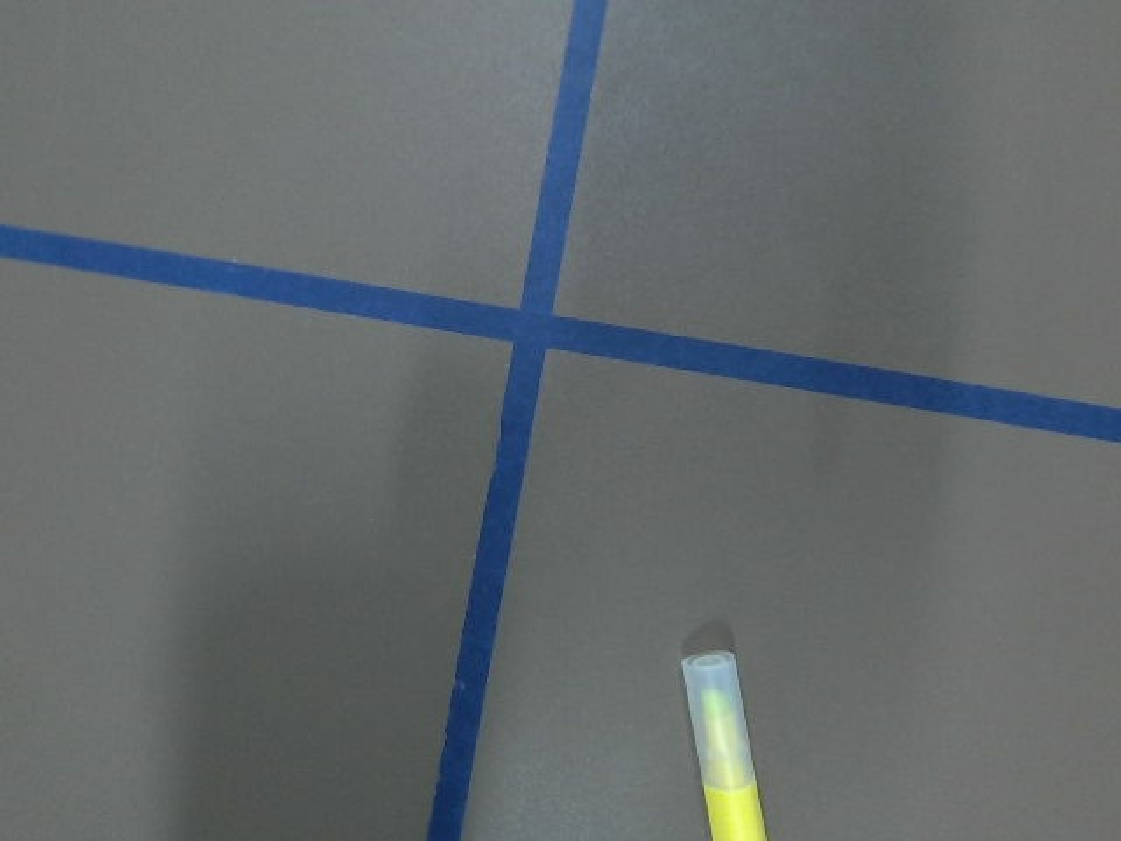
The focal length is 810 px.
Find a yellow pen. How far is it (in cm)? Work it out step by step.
Position in the image: (710, 673)
Endpoints: (698, 752), (748, 743)
Span in pixels = √((748 - 698)² + (752 - 743)²) = 51 px
True span ≈ 1.5 cm
Depth = focal length × true span / span in pixels = 810 × 1.5 / 51 = 23.8 cm
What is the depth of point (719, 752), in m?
0.236
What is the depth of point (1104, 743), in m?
0.242
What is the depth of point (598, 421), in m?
0.246
